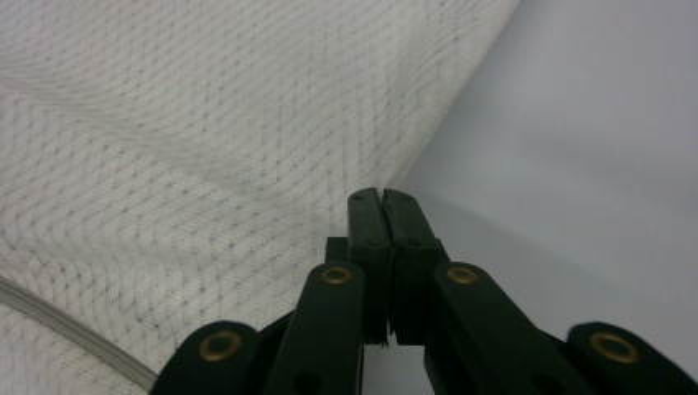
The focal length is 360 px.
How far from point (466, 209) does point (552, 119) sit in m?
0.06

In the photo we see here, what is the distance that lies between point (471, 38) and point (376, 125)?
0.05m

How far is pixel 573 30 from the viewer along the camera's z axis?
6.36 inches

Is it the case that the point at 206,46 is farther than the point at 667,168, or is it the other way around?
the point at 206,46

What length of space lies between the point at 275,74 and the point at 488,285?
14.2 cm

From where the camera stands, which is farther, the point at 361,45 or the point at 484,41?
the point at 361,45

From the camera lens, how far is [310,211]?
149mm

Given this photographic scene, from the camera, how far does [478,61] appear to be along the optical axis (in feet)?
0.45

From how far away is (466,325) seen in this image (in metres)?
0.06

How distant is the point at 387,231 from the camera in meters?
0.09

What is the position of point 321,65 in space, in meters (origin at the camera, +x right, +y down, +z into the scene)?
(-0.013, -0.063, 0.170)

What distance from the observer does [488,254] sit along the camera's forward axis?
0.464 ft

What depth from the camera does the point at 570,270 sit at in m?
0.14

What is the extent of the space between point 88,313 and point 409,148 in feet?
0.47

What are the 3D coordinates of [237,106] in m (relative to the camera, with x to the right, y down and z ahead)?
(-0.053, -0.044, 0.171)

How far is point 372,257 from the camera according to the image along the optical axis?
0.08 meters
